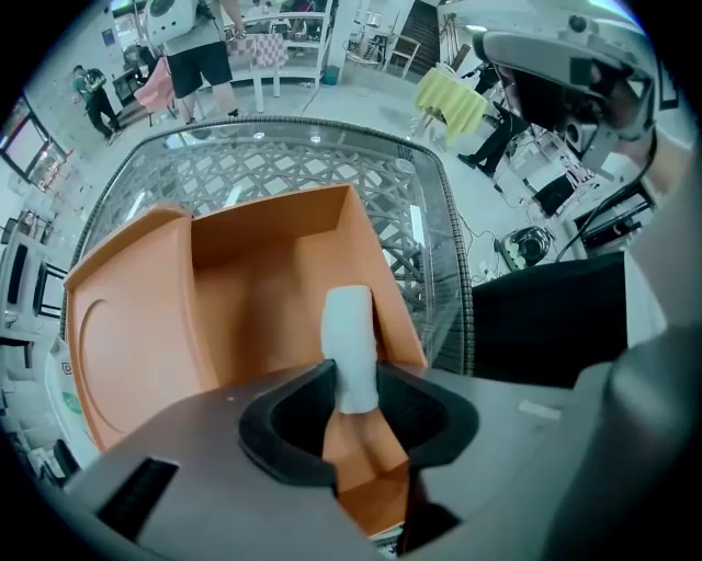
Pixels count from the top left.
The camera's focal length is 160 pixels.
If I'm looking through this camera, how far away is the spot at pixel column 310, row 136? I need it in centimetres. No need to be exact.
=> 20 cm
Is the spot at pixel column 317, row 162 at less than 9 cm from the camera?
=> no
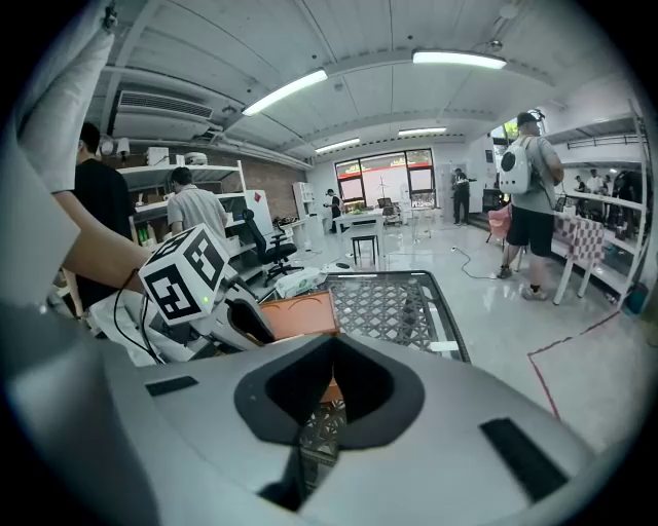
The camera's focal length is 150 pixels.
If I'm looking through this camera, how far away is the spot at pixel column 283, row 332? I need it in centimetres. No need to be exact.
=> 29 cm
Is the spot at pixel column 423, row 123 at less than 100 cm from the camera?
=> no
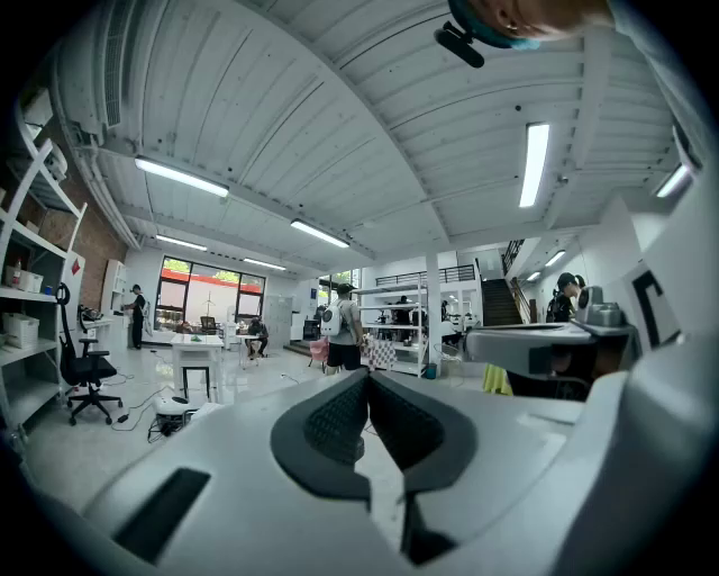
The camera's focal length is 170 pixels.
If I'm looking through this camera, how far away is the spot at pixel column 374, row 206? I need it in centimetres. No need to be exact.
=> 255 cm
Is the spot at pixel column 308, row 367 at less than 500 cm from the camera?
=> yes
